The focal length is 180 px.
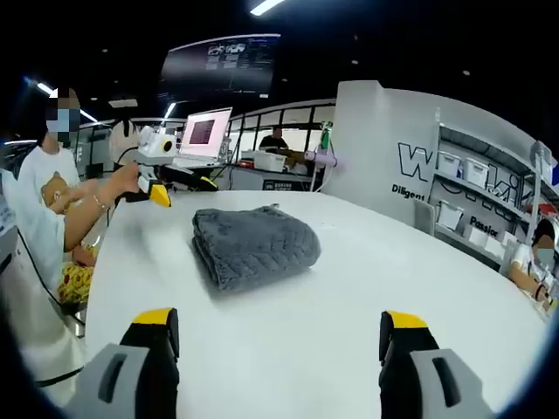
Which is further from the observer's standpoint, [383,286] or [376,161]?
[376,161]

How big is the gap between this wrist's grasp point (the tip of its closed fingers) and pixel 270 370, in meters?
0.087

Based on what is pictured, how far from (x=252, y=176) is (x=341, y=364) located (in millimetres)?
2464

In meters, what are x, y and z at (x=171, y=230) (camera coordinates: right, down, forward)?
(-0.248, 0.012, 0.370)

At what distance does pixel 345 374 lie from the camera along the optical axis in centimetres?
13.3

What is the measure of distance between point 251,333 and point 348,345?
4.52 inches

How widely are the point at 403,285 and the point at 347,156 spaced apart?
2653mm

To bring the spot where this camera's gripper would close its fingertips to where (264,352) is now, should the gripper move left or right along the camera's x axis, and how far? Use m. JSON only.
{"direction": "left", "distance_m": 0.028}

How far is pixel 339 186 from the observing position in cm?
272.3

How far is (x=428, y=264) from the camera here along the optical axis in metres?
0.411

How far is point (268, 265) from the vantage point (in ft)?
0.760

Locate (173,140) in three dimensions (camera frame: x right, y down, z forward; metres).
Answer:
(-0.204, -0.163, 0.283)

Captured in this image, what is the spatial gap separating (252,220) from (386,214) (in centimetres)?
259.8

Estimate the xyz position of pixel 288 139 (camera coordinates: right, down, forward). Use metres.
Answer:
(0.206, -2.083, 4.138)

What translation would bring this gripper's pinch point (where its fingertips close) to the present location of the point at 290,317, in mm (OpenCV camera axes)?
(2, 61, 83)

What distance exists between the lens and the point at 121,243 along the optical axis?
267mm

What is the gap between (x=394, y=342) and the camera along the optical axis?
0.061 m

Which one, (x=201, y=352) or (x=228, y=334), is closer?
(x=201, y=352)

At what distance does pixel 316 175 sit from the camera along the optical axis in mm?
2732

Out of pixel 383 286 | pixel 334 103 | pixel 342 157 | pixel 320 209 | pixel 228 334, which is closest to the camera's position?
pixel 228 334

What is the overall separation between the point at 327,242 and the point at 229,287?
1.026 ft

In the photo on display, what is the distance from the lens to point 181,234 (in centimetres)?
36.1

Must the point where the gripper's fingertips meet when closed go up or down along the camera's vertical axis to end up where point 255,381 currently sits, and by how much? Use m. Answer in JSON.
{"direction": "down", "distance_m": 0.087}

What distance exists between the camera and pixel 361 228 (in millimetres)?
630

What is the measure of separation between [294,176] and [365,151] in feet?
3.759

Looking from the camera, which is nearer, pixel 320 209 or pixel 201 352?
pixel 201 352

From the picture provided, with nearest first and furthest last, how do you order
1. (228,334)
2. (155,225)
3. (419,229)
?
1. (228,334)
2. (155,225)
3. (419,229)
